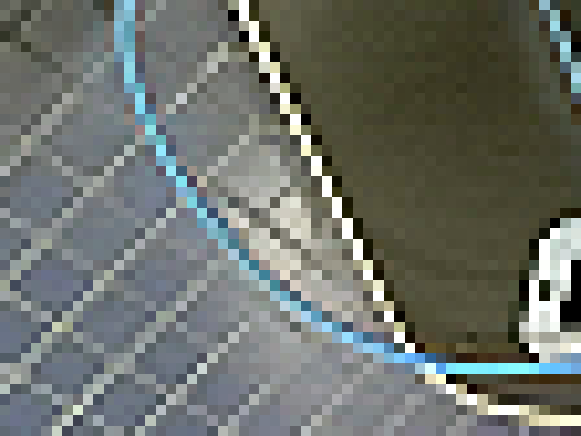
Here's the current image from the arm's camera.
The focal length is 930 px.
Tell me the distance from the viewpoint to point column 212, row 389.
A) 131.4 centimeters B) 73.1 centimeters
B) 73.1 centimeters
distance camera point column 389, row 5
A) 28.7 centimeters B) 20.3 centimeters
A) 28.7 centimeters
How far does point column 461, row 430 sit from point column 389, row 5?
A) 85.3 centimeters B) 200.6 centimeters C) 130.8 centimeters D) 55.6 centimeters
D) 55.6 centimeters
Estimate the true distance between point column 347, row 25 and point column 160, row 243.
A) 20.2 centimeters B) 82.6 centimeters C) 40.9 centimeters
C) 40.9 centimeters
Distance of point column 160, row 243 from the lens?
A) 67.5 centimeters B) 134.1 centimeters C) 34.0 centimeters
A) 67.5 centimeters
